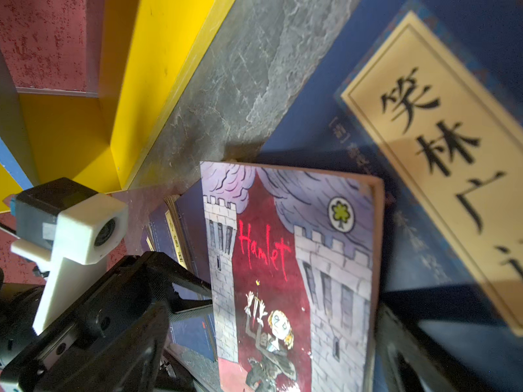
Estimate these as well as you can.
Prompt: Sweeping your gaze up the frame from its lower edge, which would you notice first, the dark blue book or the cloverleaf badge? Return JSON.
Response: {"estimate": "the cloverleaf badge"}

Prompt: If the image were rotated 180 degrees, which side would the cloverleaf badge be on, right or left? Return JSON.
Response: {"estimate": "left"}

